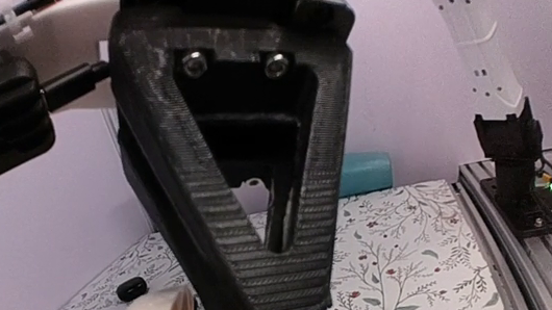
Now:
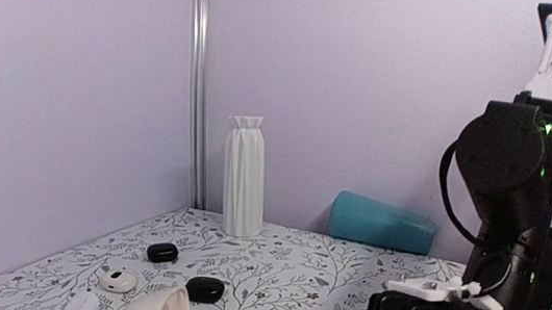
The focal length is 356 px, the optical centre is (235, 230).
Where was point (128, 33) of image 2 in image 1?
hidden
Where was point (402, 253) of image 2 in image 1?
[367, 194]
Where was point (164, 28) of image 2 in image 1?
hidden
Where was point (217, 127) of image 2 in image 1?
hidden
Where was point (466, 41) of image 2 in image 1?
out of view
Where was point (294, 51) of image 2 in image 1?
hidden
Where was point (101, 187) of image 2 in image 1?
[55, 249]
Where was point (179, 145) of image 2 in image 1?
[116, 178]
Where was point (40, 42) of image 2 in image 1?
out of view
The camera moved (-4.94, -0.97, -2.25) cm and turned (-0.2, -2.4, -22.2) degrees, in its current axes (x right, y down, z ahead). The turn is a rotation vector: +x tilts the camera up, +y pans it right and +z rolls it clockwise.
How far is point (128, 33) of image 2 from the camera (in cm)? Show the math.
Match in image 1: hidden, so can't triangulate
Depth ≈ 64.3 cm
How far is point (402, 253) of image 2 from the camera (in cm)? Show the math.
Match in image 1: (367, 194)
Lens distortion: too large to triangulate
Depth ≈ 64.8 cm
